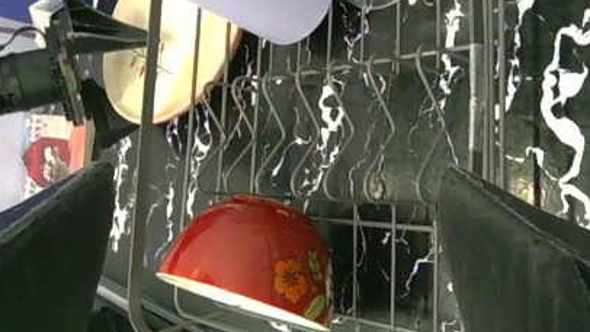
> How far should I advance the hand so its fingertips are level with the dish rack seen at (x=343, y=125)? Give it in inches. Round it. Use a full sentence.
The along-axis distance from the fingertips to the dish rack seen at (x=343, y=125) works out to 7 inches.
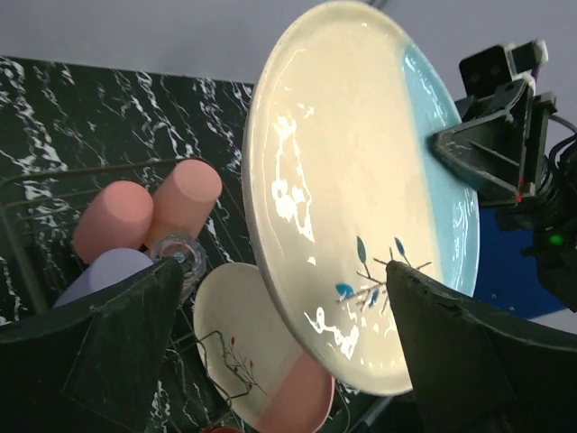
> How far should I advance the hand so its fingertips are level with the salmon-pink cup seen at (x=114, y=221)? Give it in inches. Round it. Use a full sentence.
The along-axis distance from the fingertips to the salmon-pink cup seen at (x=114, y=221) works out to 6 inches.
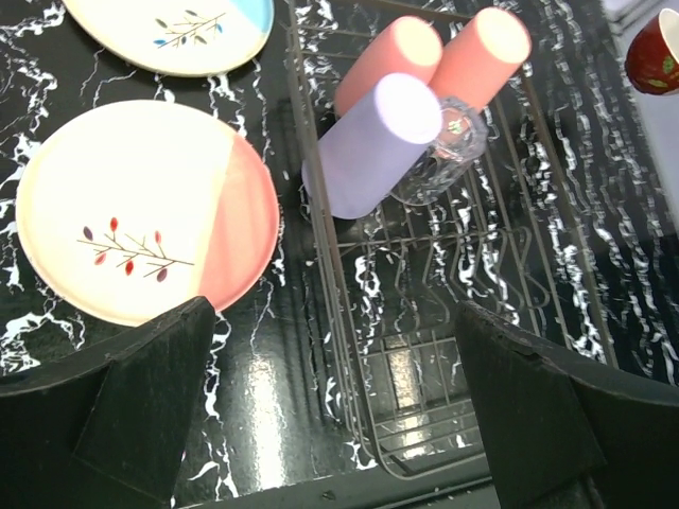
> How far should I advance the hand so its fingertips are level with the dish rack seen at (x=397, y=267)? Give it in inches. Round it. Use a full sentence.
The along-axis distance from the fingertips to the dish rack seen at (x=397, y=267) works out to 8 inches.
